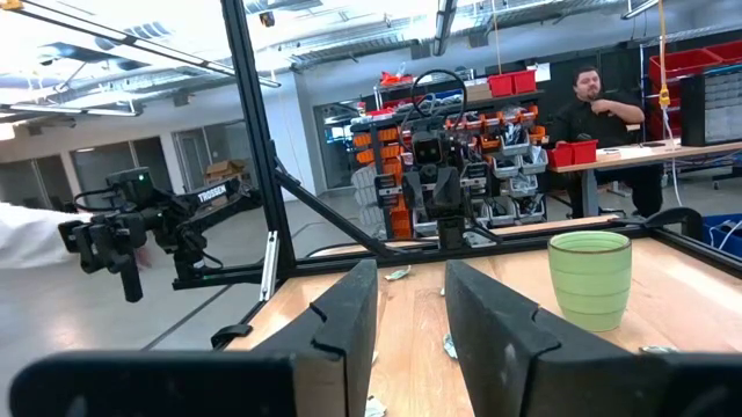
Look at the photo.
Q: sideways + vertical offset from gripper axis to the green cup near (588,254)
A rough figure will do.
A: right 23 cm and down 14 cm
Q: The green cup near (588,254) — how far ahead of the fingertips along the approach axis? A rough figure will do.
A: 28 cm
